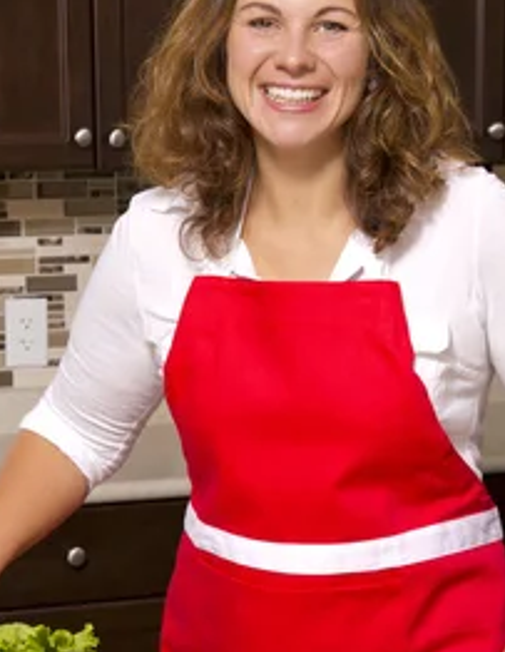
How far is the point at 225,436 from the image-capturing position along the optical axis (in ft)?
7.82

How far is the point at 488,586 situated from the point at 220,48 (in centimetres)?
72

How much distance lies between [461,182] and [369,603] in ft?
1.64

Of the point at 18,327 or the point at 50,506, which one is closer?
the point at 50,506

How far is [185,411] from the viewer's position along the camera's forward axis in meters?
2.43

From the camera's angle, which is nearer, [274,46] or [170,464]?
[274,46]

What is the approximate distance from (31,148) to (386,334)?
1284 millimetres

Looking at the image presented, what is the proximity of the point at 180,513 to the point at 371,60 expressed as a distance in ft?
4.04

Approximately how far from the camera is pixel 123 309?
2445 millimetres

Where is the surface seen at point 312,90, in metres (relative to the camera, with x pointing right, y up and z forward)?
(0.07, 0.26, 2.27)

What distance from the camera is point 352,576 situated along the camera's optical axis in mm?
2347

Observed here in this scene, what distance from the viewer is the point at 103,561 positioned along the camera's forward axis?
3.31 metres

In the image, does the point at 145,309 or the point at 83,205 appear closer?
the point at 145,309

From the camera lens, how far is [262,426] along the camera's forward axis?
2.37 meters

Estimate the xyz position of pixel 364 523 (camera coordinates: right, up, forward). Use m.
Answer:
(0.13, -0.23, 2.35)

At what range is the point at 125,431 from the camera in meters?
2.48

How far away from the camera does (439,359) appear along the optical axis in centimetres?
234

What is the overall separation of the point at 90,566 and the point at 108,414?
897 mm

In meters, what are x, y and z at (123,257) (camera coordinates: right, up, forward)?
(-0.16, 0.08, 2.44)

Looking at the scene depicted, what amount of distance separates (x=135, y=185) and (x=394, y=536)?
174cm

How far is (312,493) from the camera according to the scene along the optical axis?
7.67 ft
